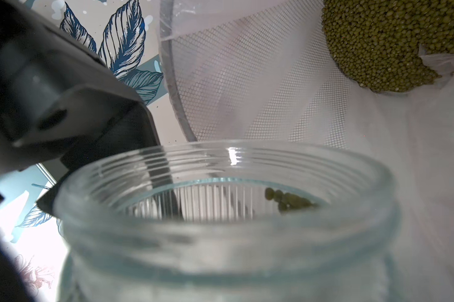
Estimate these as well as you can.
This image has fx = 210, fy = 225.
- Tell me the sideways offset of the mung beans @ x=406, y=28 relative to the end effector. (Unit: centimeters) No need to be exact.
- Estimate: 22 cm to the right.
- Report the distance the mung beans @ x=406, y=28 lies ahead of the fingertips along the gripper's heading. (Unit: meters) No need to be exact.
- 0.19 m more.
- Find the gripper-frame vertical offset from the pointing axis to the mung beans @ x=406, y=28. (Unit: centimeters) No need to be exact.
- The gripper should go 11 cm up.
